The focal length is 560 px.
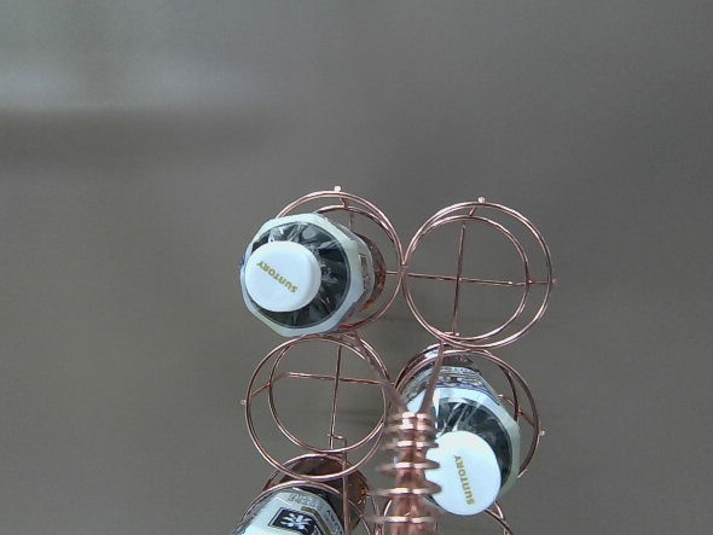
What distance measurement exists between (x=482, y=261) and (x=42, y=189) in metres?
0.407

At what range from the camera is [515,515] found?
0.471m

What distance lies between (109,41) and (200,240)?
20.4 centimetres

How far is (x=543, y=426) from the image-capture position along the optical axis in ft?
1.544

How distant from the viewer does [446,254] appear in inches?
18.98

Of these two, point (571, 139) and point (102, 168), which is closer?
point (571, 139)

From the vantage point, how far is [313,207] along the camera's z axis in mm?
494

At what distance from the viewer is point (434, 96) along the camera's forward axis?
48.6cm

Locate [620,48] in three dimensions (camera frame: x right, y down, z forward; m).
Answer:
(0.219, -0.181, 0.471)

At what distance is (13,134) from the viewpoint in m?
0.523

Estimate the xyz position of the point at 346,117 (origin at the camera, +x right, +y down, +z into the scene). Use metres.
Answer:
(-0.009, -0.131, 0.493)

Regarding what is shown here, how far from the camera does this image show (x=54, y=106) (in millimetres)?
520

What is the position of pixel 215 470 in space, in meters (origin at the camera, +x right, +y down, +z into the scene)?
(-0.126, 0.182, 0.498)

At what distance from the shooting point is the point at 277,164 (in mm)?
499

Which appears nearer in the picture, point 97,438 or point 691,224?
point 691,224

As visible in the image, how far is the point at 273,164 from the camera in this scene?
499 mm

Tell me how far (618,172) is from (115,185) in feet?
1.442

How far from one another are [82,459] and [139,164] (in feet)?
0.906

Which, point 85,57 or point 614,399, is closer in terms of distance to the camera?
point 614,399

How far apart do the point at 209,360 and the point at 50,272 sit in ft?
0.567

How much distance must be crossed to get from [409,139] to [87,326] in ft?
1.105
